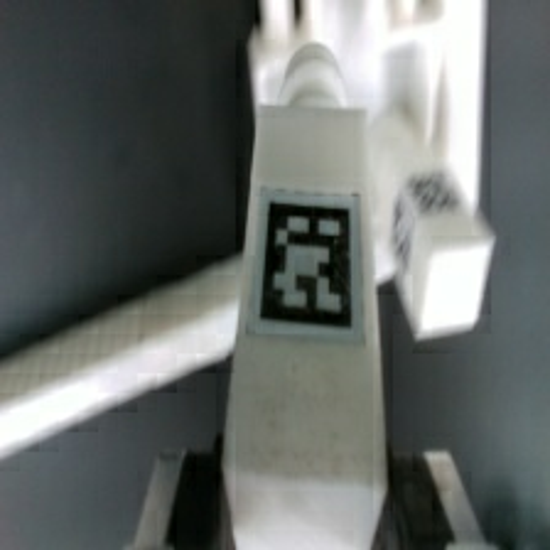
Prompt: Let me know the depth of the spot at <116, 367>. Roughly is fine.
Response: 0.26 meters or so.

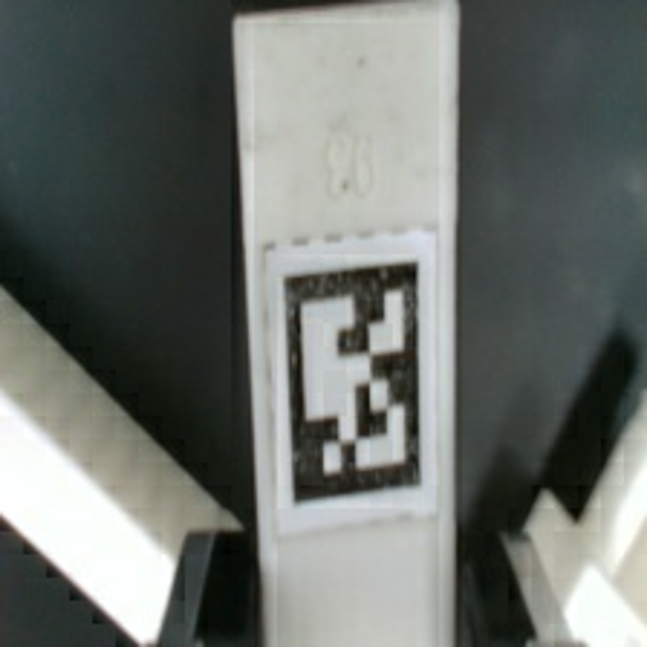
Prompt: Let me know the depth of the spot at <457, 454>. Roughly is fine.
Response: 0.17 meters or so.

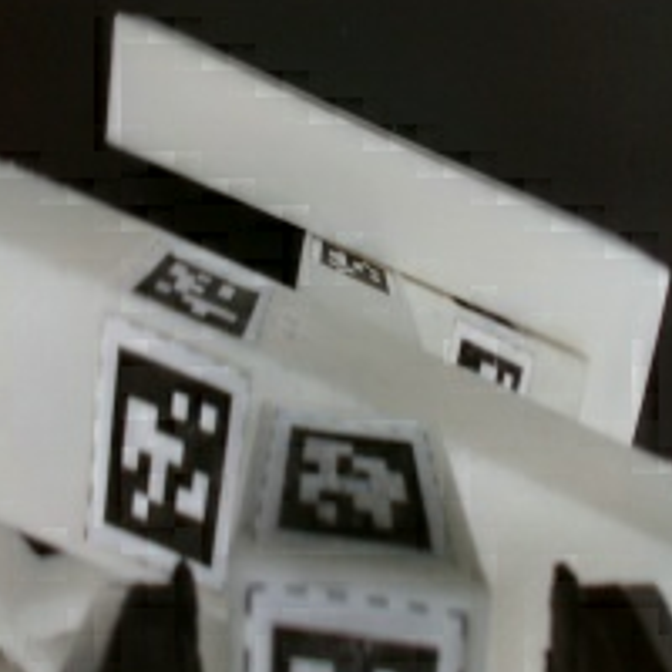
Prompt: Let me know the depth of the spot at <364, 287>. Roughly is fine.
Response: 0.16 meters or so.

